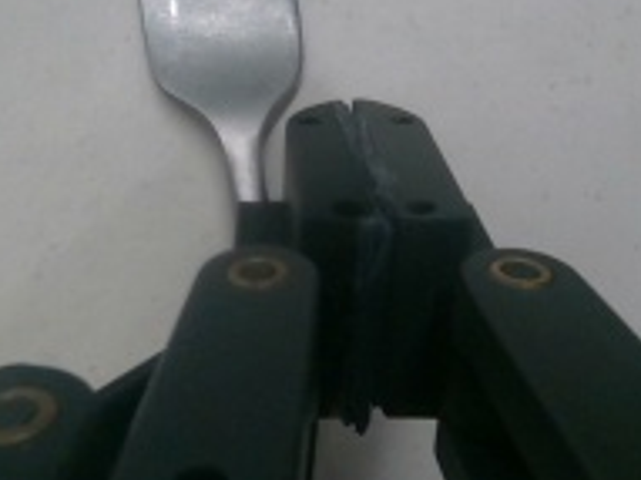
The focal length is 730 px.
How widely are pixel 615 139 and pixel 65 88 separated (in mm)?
89

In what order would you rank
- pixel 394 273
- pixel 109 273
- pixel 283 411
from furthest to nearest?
pixel 109 273 > pixel 394 273 > pixel 283 411

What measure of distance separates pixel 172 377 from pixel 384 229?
0.102ft

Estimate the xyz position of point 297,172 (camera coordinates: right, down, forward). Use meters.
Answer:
(-0.003, -0.008, 0.092)

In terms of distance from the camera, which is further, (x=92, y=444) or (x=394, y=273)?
(x=394, y=273)

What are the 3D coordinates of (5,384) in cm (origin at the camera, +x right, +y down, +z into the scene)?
(-2.9, 1.3, 6.7)

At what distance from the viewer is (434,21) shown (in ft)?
0.390

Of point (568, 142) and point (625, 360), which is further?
point (568, 142)

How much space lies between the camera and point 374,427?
110 millimetres

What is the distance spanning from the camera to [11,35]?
106 mm

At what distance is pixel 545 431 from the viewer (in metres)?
0.062

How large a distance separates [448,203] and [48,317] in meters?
0.058

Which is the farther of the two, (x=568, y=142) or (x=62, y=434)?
(x=568, y=142)

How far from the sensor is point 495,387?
72mm

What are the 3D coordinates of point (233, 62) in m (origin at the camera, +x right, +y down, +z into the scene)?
(-0.014, -0.027, 0.111)

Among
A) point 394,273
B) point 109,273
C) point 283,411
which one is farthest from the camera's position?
point 109,273

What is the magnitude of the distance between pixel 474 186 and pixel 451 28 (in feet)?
0.086

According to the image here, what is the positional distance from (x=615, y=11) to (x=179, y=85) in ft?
0.247

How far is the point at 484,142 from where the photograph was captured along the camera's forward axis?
11.8 centimetres

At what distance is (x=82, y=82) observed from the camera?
0.351 feet

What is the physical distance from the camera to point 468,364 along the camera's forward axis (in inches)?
3.18

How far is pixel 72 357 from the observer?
102 millimetres

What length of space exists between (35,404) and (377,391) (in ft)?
0.132
